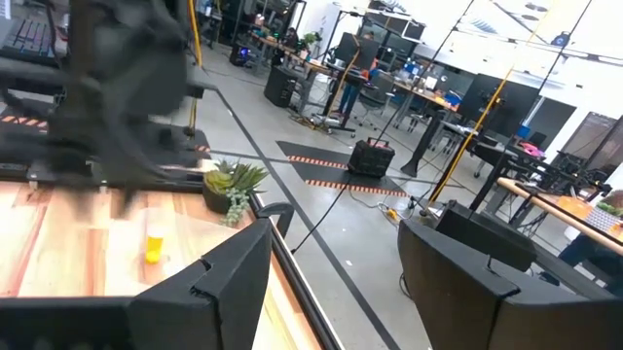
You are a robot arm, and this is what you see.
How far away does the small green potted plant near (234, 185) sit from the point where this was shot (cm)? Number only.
69.4

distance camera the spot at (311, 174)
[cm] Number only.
331.6

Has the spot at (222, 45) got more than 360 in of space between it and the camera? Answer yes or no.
No

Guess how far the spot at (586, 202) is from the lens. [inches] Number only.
96.0

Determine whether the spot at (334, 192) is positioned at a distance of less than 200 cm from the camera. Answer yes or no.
No

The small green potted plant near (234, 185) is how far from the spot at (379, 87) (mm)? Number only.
4846

